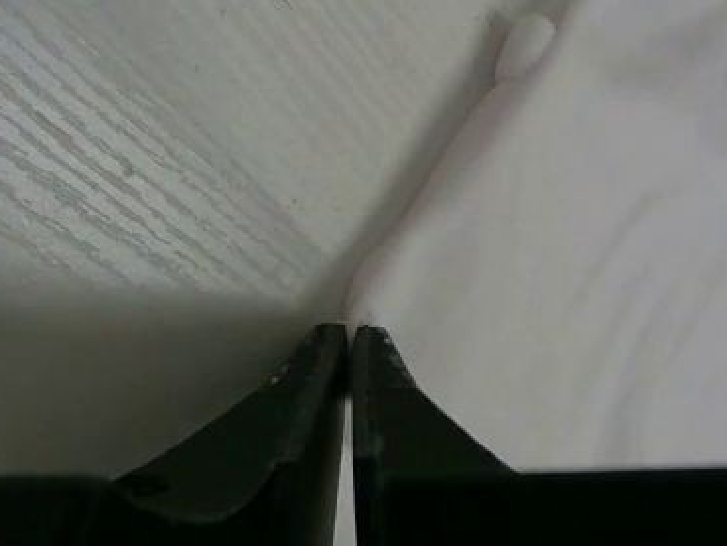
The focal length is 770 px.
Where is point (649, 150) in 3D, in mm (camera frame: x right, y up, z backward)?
(87, 37, -233)

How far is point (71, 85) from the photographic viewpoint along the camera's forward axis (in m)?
0.108

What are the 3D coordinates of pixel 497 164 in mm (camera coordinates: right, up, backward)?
(32, 26, -181)

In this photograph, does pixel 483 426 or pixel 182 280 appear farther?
pixel 483 426

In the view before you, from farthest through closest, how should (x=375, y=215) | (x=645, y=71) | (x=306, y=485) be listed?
(x=645, y=71) > (x=375, y=215) > (x=306, y=485)

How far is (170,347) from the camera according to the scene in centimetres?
12.9

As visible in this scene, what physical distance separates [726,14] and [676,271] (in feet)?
0.287

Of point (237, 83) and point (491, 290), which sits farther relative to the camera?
point (491, 290)

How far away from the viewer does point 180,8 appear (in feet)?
0.384

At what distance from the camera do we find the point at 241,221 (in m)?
0.133

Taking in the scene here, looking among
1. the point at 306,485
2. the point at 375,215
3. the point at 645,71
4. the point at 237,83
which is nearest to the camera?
the point at 306,485

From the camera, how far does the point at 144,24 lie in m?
0.114

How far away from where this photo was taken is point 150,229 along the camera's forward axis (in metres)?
0.122

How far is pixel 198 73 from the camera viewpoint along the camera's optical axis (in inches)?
4.78

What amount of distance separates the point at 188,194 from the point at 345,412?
4.8 centimetres

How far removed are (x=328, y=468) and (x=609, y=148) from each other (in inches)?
5.51

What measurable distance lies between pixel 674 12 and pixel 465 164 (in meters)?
0.104

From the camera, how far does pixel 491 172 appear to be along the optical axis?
0.180 meters

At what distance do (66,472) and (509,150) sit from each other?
119 mm

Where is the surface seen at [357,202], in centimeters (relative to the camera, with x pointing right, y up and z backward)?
(-0.1, 1.4, -15.2)

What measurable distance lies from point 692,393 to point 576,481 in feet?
0.959

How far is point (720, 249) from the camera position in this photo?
0.949 feet

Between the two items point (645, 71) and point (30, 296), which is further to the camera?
point (645, 71)
